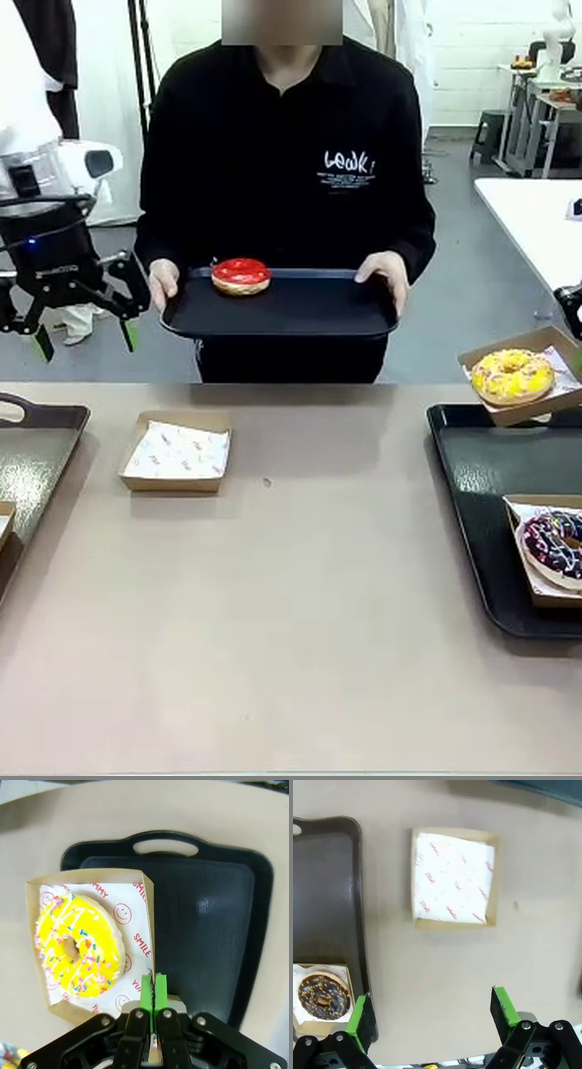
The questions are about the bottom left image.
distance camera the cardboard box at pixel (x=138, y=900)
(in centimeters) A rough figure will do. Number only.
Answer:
15
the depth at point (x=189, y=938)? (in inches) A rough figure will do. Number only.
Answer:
12
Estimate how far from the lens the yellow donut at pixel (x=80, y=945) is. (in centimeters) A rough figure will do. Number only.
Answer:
16
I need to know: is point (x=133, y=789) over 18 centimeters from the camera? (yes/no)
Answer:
Yes.
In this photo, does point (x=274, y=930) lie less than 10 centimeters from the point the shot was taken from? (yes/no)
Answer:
No.
